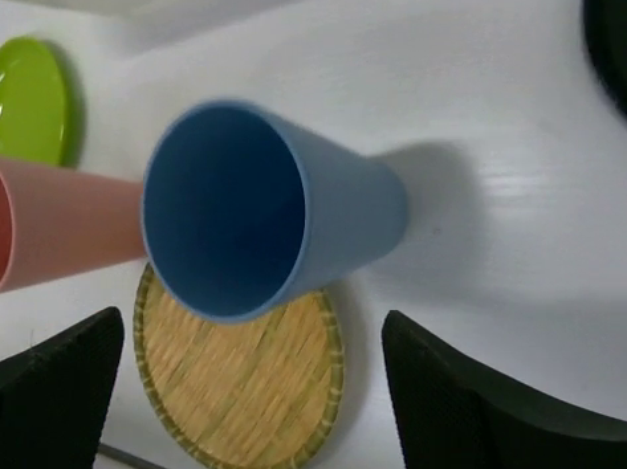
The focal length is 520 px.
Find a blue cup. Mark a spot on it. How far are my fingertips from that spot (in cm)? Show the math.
Where the fingertips would meet: pixel (251, 320), depth ~ 14.9 cm
Blue cup: pixel (261, 211), depth ~ 27.6 cm
Ahead = object depth - fingertip depth = 27.6 - 14.9 = 12.7 cm
Right of the fingertips ~ 0.1 cm
Down from the fingertips ~ -4.1 cm
Total distance = sqrt(ahead**2 + right**2 + down**2) = sqrt(12.7**2 + 0.1**2 + (-4.1)**2) = 13.3 cm
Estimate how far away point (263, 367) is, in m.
0.34
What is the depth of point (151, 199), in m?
0.23
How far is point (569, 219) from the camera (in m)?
0.24
